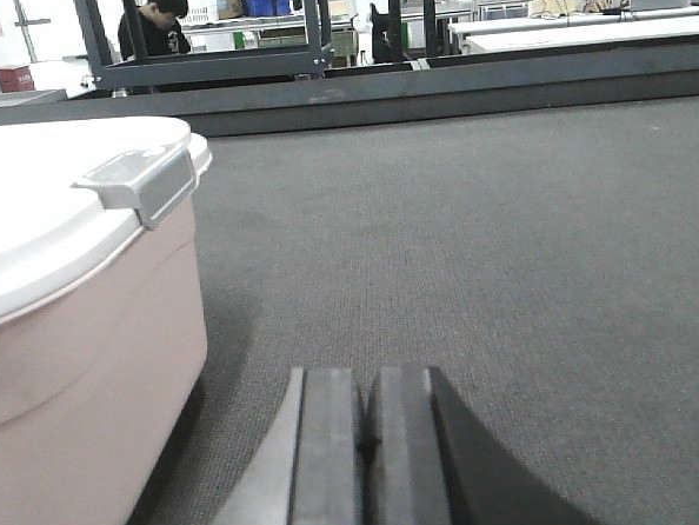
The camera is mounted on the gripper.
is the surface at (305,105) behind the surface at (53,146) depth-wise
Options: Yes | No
Yes

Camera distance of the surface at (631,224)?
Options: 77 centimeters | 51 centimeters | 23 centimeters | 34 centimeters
51 centimeters

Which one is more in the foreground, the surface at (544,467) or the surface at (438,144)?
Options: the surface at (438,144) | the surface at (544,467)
the surface at (544,467)

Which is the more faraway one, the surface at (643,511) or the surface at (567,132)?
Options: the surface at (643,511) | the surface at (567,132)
the surface at (567,132)

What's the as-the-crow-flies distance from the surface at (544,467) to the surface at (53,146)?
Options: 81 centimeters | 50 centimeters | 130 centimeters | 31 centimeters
31 centimeters

